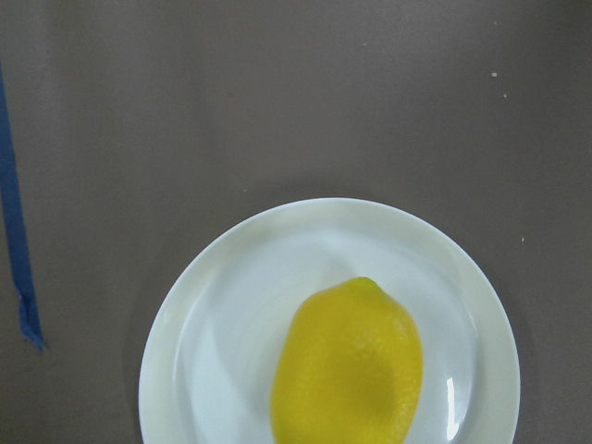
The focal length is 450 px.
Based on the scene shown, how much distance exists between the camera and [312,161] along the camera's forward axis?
8.91 inches

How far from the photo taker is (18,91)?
22.8 cm

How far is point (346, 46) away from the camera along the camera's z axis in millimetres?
230

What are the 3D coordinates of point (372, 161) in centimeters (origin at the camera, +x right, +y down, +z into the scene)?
(1.8, -3.0, 22.7)

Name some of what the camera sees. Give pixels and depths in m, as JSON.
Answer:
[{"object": "plate", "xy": [232, 306], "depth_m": 0.224}]

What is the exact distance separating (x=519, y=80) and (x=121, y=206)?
0.695 feet

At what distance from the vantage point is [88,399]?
22.7cm

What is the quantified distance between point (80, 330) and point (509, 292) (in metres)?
0.217

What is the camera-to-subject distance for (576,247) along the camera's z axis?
0.230 meters

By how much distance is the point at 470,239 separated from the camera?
0.746 feet

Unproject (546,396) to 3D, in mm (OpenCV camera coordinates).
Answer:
(107, 89, 229)

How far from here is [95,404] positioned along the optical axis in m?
0.227

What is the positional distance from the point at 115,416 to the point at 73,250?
87 mm

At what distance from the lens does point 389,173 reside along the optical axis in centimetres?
22.8

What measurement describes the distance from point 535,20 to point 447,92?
6.2 centimetres
